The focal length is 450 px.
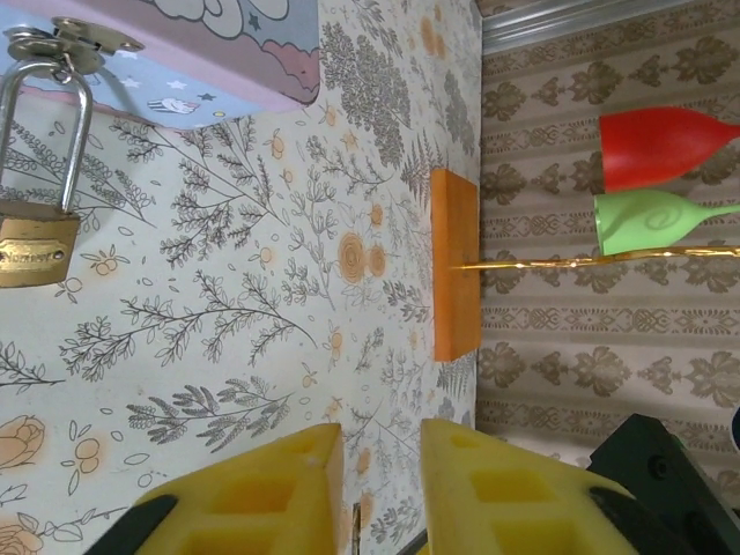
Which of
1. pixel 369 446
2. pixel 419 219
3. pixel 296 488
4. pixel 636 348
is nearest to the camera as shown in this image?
pixel 296 488

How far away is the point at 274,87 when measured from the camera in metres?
0.164

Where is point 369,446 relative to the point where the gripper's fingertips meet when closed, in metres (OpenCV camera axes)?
(-0.006, 0.104, 0.274)

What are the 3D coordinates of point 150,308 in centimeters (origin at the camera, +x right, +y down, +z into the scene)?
(-9.9, 1.3, 20.0)

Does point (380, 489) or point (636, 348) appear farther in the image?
point (636, 348)

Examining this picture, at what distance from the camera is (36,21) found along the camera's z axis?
114 mm

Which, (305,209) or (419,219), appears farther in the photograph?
(419,219)

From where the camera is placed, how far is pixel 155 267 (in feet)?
0.664

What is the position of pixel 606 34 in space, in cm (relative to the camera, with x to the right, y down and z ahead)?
(35.2, -37.0, 67.5)

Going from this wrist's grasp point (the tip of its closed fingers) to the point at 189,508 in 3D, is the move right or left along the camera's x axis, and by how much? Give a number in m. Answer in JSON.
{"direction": "left", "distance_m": 0.027}

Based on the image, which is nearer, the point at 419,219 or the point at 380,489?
the point at 380,489

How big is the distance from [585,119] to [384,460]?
22.72 inches

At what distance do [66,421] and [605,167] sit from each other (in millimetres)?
481

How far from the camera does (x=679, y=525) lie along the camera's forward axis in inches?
4.50

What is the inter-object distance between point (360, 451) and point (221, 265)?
0.199 meters

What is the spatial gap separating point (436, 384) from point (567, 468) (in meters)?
0.445

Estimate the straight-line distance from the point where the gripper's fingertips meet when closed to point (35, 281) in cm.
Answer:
13.2

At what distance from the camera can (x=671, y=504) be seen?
117 mm

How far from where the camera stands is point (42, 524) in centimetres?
16.0

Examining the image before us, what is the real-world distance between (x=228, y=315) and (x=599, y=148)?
2.037 feet

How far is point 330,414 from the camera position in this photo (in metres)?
0.320

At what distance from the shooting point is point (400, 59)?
43.6 cm

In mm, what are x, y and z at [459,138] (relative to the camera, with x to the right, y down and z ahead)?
(113, -185, 594)

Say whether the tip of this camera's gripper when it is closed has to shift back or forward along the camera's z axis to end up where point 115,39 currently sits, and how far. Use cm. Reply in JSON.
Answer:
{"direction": "forward", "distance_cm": 2.8}

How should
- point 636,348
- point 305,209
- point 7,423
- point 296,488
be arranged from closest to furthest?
point 296,488
point 7,423
point 305,209
point 636,348

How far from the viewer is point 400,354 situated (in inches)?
16.66

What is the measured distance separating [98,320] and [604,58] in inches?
29.80
